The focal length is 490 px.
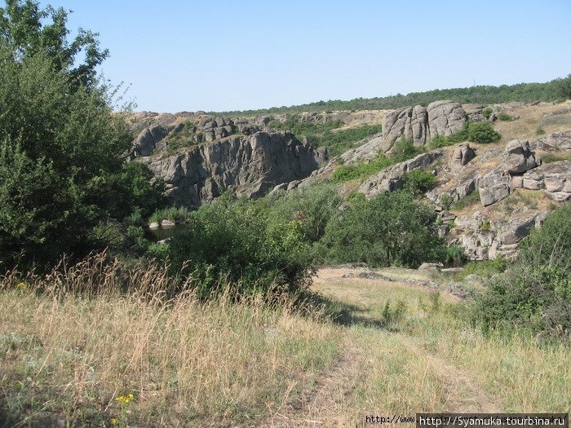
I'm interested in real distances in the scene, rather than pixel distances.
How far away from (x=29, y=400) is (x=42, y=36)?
15.2m

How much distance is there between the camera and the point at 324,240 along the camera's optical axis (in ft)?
132

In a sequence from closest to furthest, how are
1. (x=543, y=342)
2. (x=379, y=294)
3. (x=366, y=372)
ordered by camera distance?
1. (x=366, y=372)
2. (x=543, y=342)
3. (x=379, y=294)

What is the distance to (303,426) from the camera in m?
4.03

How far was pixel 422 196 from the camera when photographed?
56.6 m

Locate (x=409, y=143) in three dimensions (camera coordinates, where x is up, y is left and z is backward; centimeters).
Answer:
(1041, -1825, -7194)

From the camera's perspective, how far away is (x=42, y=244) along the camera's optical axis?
9219 mm

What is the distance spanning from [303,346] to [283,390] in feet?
4.52

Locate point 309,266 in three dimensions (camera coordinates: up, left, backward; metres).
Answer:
(-1.37, -0.62, -12.64)

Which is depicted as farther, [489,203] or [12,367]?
[489,203]

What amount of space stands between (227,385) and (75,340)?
1744mm

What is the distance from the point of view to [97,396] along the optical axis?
407cm

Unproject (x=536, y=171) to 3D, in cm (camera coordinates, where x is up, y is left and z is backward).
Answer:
(432, -2557, -4997)

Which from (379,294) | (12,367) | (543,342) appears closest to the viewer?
(12,367)

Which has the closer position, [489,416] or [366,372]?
[489,416]

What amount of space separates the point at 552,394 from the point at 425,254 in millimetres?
32880

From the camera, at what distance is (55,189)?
28.9ft

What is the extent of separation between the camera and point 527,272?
974 cm

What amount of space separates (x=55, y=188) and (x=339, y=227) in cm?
3246

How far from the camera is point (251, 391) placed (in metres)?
4.54

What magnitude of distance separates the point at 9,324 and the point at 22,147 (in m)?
4.37

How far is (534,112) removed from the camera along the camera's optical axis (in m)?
68.0
